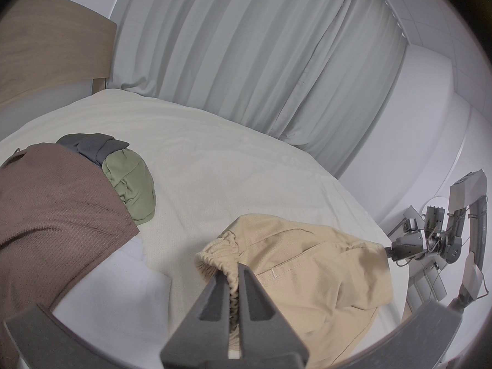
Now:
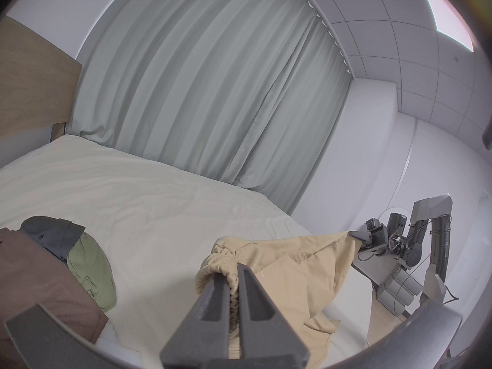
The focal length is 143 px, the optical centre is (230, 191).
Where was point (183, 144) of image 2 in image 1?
[229, 93]
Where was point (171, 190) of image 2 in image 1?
[218, 131]
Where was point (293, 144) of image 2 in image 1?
[347, 103]
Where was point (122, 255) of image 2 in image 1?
[167, 173]
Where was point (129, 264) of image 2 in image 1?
[174, 181]
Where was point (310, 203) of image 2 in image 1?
[359, 172]
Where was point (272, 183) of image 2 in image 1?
[320, 143]
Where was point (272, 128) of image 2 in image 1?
[324, 81]
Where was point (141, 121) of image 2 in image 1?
[184, 70]
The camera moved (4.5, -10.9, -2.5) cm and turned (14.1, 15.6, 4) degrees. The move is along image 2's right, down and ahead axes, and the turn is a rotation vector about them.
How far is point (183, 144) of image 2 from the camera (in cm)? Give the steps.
In image 1: (229, 93)
Lens distortion: too large to triangulate
Depth ≈ 107.9 cm
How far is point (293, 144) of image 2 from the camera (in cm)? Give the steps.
In image 1: (347, 103)
Lens distortion: too large to triangulate
Depth ≈ 158.8 cm
